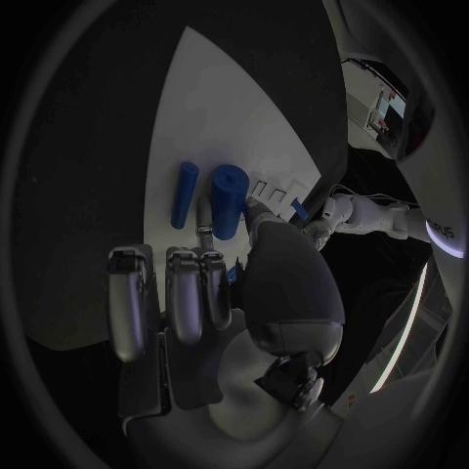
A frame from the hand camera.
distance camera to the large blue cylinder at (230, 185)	11 centimeters
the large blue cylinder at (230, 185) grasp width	3 centimeters
